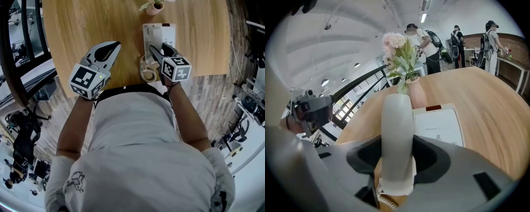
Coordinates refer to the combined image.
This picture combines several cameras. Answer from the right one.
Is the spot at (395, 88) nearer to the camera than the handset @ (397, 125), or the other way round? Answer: handset @ (397, 125)
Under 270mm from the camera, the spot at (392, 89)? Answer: no
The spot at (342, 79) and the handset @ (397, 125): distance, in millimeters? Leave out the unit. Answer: 8353
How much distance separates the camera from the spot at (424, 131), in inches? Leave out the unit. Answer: 5.1
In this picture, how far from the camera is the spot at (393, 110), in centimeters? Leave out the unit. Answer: 9.5
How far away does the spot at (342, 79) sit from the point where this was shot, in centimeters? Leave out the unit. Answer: 532.0
